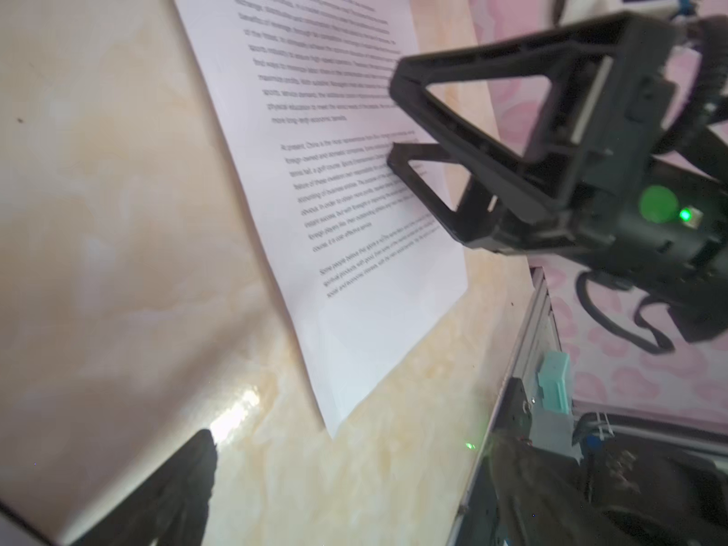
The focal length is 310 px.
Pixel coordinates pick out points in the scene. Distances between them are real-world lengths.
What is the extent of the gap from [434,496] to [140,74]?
29.5 cm

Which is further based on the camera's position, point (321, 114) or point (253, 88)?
point (321, 114)

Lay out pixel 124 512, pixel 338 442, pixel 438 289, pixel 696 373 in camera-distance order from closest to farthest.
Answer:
pixel 124 512
pixel 338 442
pixel 438 289
pixel 696 373

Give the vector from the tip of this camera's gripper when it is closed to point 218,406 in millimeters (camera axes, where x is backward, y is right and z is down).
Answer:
(-30, -56, 1)

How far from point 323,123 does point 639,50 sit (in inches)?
5.41

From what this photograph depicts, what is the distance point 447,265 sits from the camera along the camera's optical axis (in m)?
0.276

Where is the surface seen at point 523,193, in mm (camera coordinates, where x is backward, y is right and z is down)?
(-116, 59, -28)

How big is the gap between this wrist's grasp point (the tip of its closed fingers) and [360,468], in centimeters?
10.4

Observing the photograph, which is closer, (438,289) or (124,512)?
(124,512)

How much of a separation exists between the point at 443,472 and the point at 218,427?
0.197 m

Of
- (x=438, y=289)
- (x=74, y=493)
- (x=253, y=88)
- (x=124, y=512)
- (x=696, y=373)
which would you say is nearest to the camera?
(x=124, y=512)

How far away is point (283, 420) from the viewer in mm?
146

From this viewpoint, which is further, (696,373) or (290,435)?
(696,373)

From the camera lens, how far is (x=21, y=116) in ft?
0.287

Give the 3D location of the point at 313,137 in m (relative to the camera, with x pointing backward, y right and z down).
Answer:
(-0.171, -0.029, -0.072)

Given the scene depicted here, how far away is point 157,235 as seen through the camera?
0.367ft

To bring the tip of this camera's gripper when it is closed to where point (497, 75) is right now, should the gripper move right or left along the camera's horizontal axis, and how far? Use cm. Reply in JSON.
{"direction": "right", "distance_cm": 5.6}

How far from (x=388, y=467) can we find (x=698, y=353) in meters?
0.530

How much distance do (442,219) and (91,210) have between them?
19.1cm

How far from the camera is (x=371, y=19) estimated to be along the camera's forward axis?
0.719ft

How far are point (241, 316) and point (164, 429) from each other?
4.7 centimetres

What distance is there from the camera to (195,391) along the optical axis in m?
0.119

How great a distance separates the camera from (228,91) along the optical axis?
13.6 cm

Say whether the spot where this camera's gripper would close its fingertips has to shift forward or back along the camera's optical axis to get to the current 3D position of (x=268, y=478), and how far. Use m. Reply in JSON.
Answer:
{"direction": "forward", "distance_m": 0.044}

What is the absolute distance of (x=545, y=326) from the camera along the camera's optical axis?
1.624 ft

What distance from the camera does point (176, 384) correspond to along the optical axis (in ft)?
0.372

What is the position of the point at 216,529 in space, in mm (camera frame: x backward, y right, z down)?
(-121, -59, 95)
